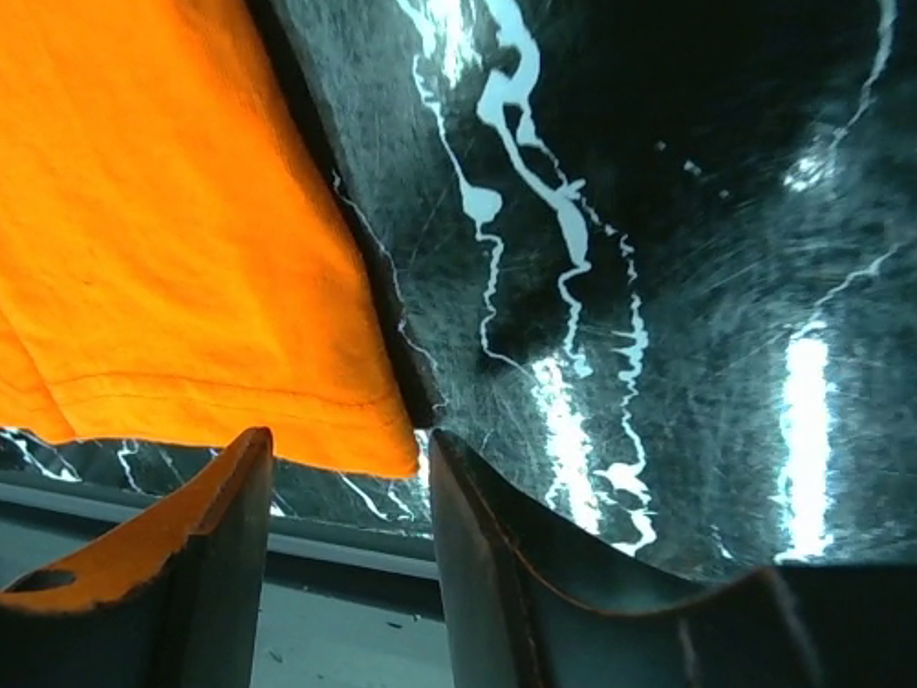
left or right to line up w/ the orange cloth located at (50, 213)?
left
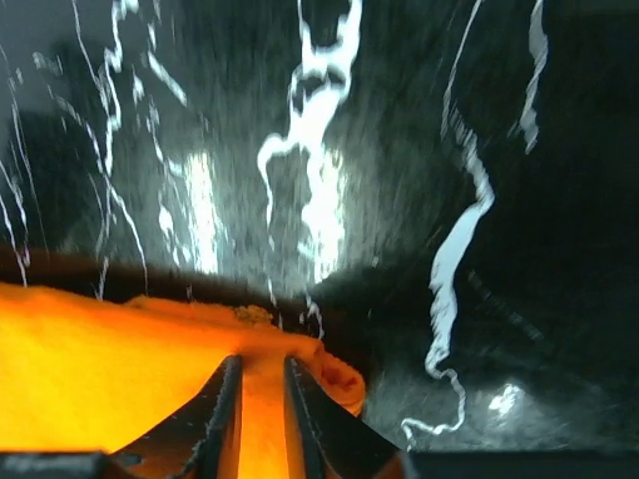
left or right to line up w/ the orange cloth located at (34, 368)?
left
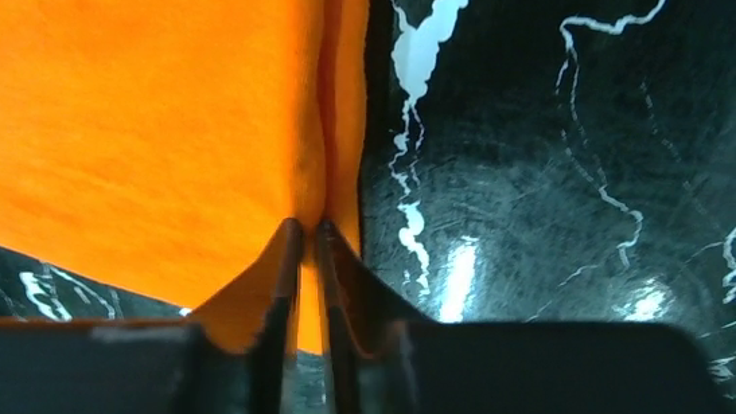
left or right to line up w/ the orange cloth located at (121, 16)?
left
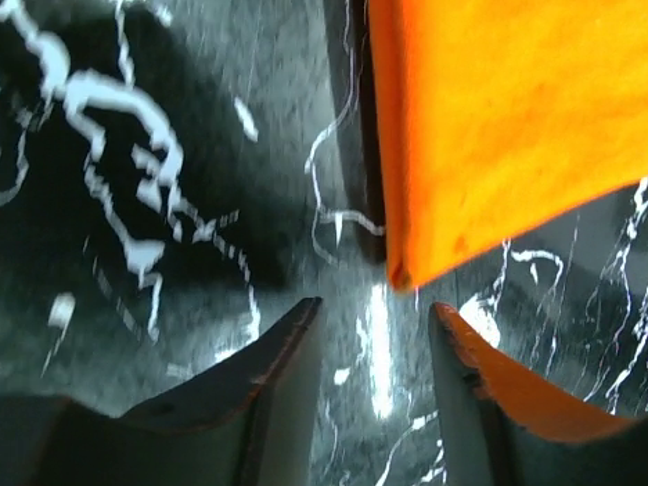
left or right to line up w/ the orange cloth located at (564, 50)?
right
